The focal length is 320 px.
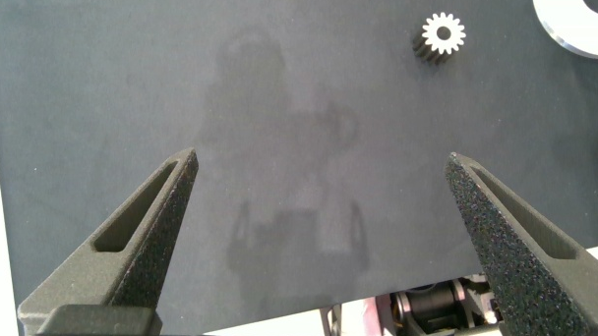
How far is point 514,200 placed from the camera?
96 millimetres

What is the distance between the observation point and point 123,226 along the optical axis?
8.5 centimetres

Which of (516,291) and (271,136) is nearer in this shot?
(516,291)

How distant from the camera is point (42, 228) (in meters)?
0.300

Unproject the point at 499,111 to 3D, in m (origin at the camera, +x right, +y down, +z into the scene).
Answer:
(0.209, -0.059, 0.334)

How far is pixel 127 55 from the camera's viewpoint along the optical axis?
32.1 cm

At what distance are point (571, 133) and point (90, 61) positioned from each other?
1.646 ft

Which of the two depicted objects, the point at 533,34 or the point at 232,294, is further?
the point at 533,34

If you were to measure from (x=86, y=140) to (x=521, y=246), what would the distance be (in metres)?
0.355

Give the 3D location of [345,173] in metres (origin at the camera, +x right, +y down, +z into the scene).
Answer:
(0.046, 0.006, 0.320)

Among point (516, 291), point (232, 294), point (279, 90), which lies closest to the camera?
point (516, 291)

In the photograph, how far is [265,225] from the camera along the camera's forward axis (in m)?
0.311

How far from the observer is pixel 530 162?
330 mm

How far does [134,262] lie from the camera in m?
0.074

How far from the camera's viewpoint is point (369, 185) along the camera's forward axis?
32.0cm

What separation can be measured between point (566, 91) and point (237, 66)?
346 millimetres

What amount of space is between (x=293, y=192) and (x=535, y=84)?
11.04 inches

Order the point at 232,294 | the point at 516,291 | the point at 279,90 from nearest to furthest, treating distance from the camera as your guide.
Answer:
1. the point at 516,291
2. the point at 232,294
3. the point at 279,90

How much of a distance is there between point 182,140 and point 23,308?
26.6 cm

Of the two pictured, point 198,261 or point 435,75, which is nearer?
point 198,261

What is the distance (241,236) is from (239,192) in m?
0.043

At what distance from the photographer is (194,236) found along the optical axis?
30.7 cm

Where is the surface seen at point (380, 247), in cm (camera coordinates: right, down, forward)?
(7.9, 7.8, 31.4)
